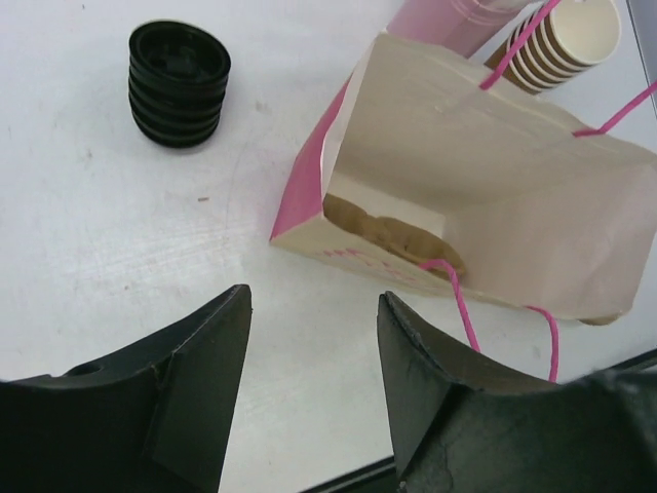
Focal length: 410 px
farther from camera: the carrier at (395, 231) than the bag at (493, 196)? yes
Does the spot at pixel (478, 242) appear deeper in the image than the spot at pixel (518, 328)? no
Compared with the spot at pixel (500, 164), is the spot at pixel (425, 429) closer to the camera? yes
Give the depth of the spot at pixel (82, 338) relative to the camera. roughly 408 mm
